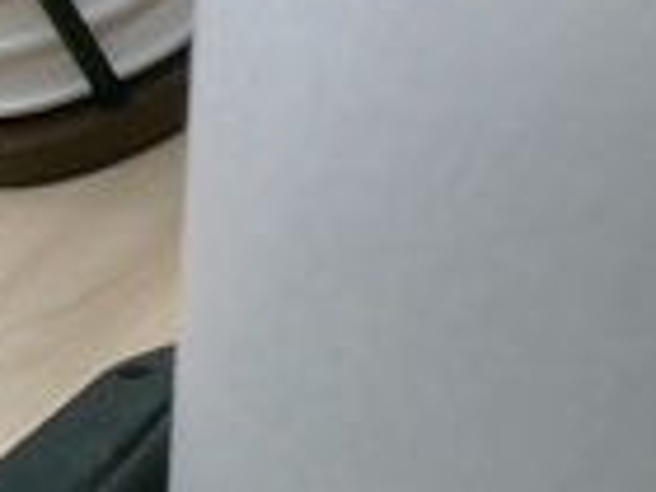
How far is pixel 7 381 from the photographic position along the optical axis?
0.23 m

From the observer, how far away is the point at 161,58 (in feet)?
0.90

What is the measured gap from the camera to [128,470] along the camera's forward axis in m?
0.08

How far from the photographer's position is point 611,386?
4.7 cm

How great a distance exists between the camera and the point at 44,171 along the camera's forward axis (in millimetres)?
273

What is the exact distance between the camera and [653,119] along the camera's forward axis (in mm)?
44

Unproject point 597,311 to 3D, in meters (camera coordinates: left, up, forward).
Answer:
(-0.013, -0.003, 0.047)

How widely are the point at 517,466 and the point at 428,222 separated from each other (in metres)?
0.01

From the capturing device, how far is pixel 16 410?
22.0 cm

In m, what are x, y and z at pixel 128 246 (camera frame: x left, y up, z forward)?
(0.043, 0.000, 0.248)

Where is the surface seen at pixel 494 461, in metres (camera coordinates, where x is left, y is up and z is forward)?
(-0.008, -0.011, 0.050)

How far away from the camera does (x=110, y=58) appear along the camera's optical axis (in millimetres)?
265

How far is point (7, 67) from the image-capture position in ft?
0.87
